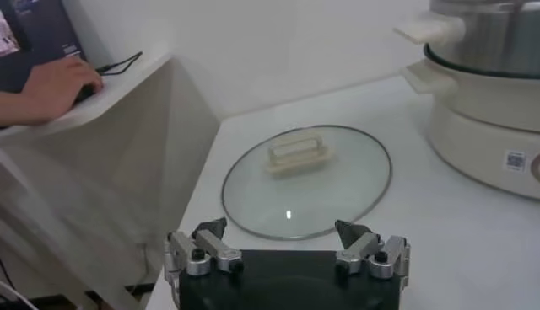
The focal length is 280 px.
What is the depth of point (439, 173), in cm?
37.8
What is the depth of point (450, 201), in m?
0.336
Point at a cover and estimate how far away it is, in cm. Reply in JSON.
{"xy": [283, 228], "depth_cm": 37.0}
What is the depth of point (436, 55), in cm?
33.1
